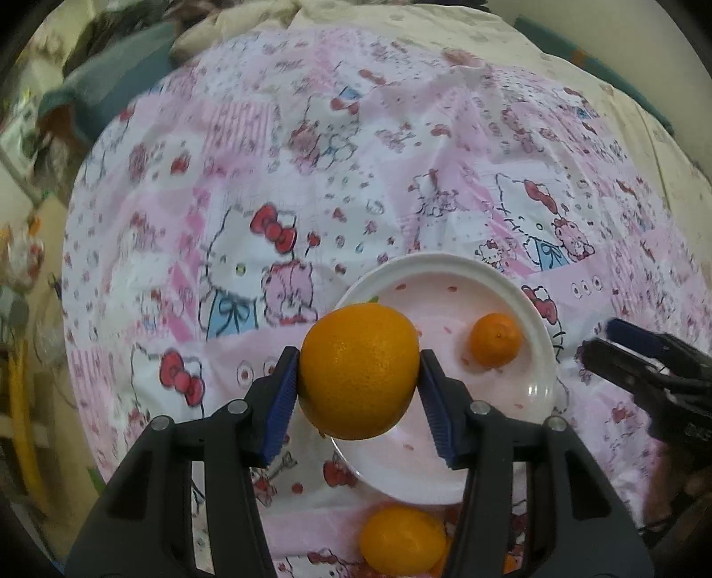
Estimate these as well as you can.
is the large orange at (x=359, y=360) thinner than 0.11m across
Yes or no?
yes
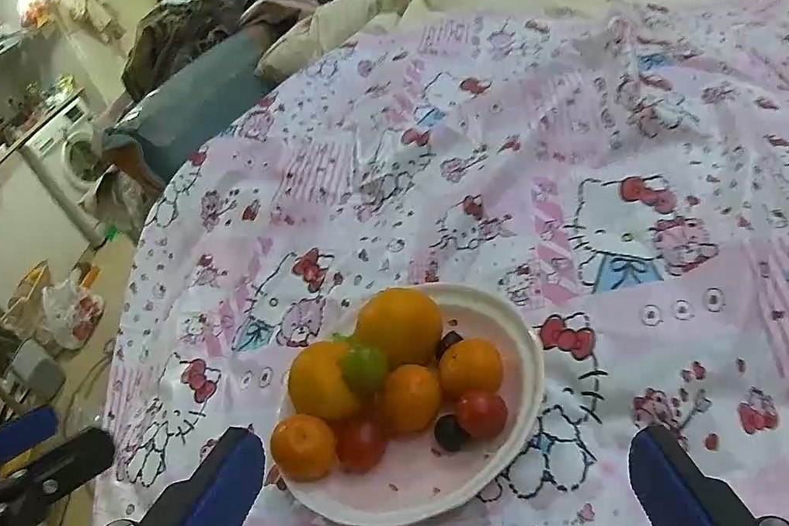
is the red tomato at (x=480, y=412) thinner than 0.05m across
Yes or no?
yes
